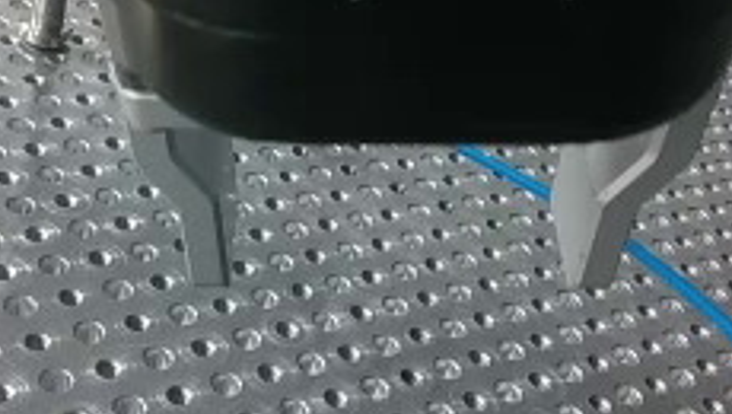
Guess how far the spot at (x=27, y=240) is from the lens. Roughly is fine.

0.28 meters.

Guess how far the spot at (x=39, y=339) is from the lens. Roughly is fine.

0.26 meters.

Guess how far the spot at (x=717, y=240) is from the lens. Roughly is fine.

0.42 meters.

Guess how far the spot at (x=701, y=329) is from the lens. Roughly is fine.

0.36 meters.

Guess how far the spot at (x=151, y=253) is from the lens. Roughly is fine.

0.30 meters.

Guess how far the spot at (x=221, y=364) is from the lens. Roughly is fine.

0.27 meters.

